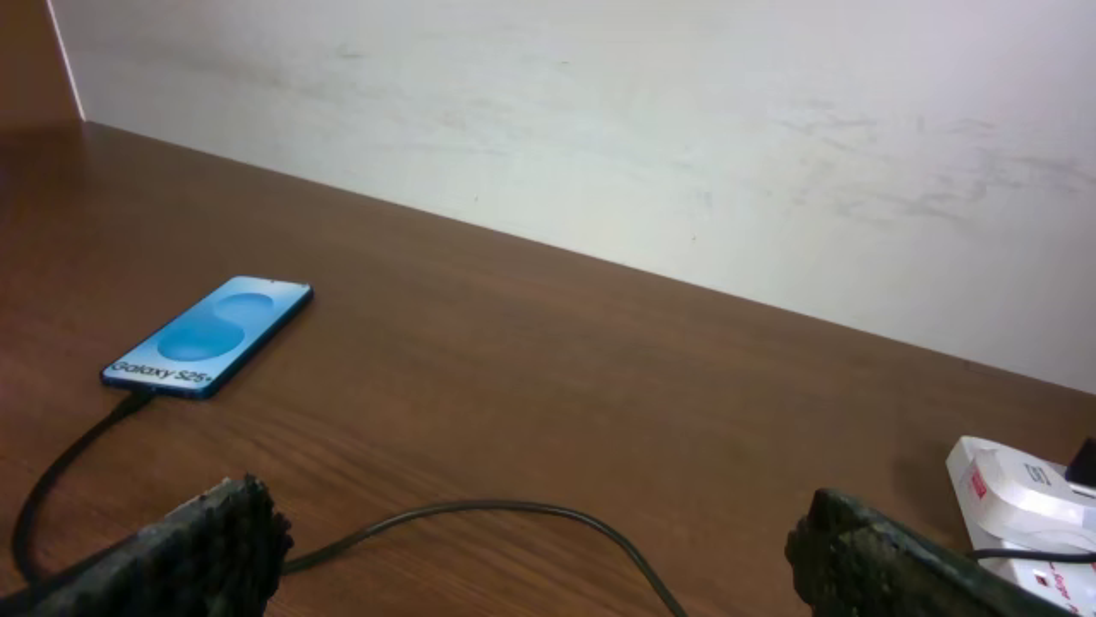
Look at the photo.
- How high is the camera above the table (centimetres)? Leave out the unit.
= 25.4
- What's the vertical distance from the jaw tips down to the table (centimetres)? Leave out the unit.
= 17.9
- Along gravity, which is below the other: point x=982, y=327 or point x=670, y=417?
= point x=670, y=417
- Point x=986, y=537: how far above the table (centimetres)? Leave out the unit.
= 1.8
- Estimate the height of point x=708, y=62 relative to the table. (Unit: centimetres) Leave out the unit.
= 22.7
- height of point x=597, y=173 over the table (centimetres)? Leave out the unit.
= 9.8
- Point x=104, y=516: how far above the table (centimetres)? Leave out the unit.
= 0.0
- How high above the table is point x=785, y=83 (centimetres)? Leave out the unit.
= 22.0
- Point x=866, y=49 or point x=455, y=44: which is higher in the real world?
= point x=866, y=49
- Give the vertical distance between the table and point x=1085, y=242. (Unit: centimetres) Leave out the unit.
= 13.4
